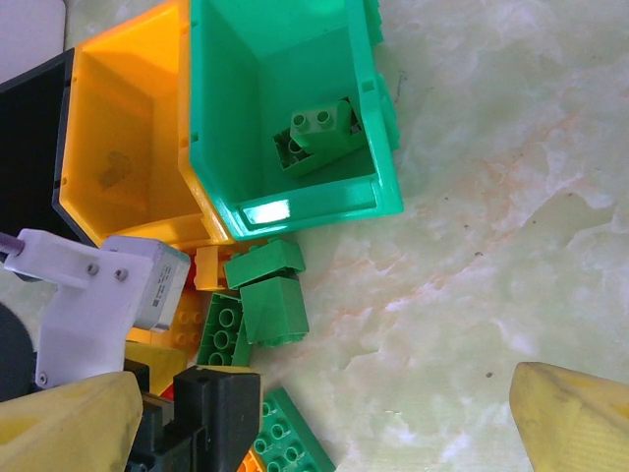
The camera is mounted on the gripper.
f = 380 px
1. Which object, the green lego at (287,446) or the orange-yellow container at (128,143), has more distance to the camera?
The orange-yellow container.
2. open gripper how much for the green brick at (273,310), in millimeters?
~42 mm.
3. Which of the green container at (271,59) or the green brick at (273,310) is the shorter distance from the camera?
The green brick.
